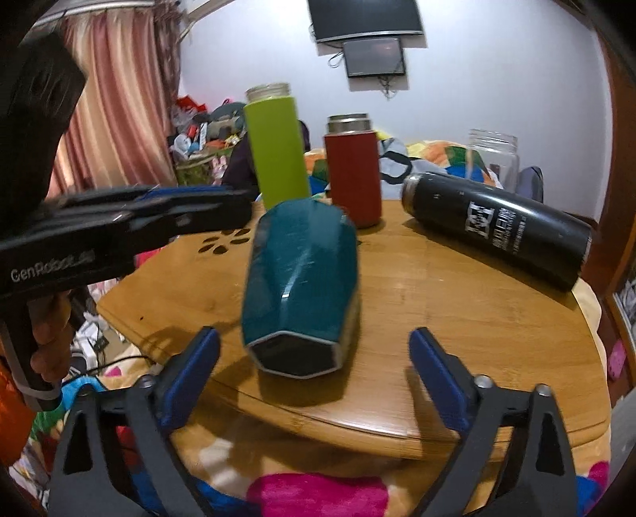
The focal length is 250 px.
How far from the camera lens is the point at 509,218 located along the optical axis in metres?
0.155

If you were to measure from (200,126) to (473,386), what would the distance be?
2249mm

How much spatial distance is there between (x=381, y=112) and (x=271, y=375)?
70.63 inches

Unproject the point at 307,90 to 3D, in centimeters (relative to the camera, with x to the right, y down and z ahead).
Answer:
(-3.6, -128.7, 148.9)

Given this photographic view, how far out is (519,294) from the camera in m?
0.147

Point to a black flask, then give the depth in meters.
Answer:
[497,231], 0.167 meters

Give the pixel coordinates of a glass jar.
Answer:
(493,159)

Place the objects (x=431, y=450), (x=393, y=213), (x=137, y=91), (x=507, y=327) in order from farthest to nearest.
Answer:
(x=137, y=91)
(x=393, y=213)
(x=507, y=327)
(x=431, y=450)

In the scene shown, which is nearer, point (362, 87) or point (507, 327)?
point (507, 327)

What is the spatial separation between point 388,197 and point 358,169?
0.812 ft

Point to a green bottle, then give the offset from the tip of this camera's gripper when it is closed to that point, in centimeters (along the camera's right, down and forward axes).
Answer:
[278,147], offset (-4.0, -17.0, 12.9)

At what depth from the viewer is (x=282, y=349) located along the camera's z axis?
0.102 m

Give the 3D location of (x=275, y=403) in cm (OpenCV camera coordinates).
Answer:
(-2.0, 7.4, 11.5)

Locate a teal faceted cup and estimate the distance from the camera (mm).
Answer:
(302, 286), 106 mm

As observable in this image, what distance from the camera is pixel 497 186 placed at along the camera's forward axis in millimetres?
202

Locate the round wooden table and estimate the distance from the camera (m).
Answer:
[457, 302], 0.156 m

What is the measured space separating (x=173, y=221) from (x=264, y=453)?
0.174 meters

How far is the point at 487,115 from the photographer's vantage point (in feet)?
3.691

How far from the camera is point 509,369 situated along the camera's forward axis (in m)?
0.101

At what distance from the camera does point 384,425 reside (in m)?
0.096

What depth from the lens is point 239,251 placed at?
27.4 cm

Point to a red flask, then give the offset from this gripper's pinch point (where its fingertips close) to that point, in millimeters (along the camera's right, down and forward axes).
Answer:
(352, 171), offset (41, -133, 113)

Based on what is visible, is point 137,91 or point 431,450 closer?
point 431,450
